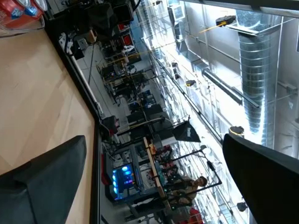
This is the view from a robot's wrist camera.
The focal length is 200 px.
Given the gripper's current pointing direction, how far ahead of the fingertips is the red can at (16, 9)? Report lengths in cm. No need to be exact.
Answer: Moving straight along its axis, the tool tip reaches the level of the red can at (16, 9) after 15 cm.
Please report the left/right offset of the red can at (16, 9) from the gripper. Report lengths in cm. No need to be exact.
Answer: The lateral offset of the red can at (16, 9) from the gripper fingertips is 14 cm left.
